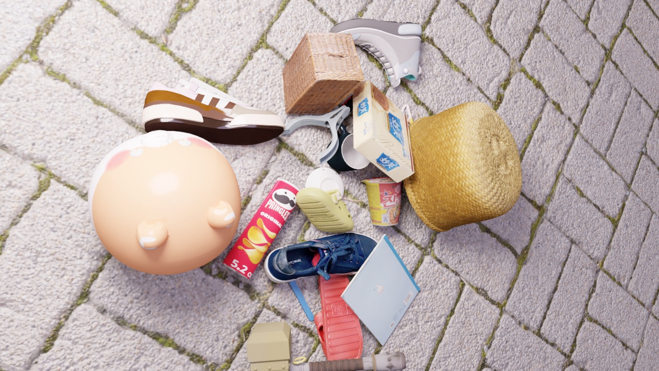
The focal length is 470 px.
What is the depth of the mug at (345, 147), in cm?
112.0
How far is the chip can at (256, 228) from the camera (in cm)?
103.3
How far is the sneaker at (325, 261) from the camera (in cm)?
106.3
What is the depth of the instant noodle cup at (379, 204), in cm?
117.0
